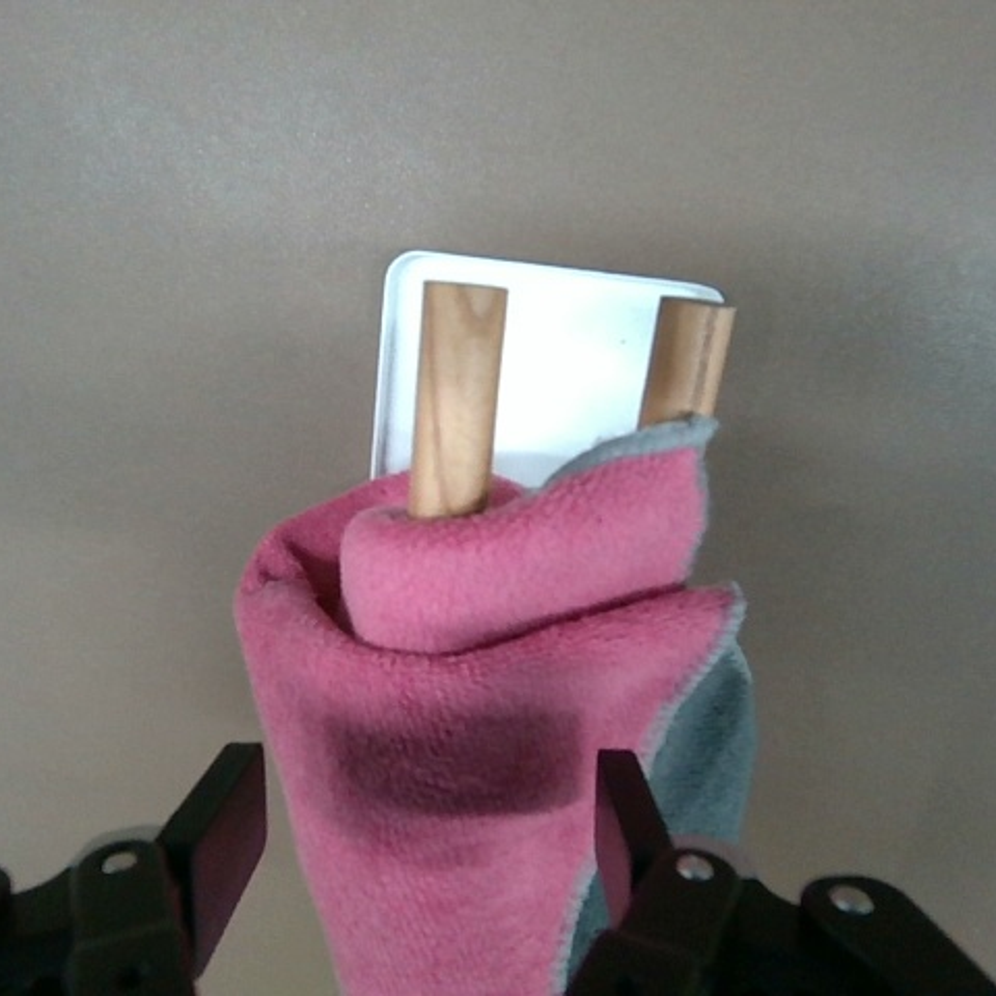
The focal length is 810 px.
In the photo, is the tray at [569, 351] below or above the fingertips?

Above.

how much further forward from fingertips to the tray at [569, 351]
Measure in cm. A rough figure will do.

10 centimeters.

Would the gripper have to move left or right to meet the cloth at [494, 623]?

Right.

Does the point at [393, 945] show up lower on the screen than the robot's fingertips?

Yes.

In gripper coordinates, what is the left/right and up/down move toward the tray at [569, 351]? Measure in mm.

39 millimeters right and 103 millimeters up.

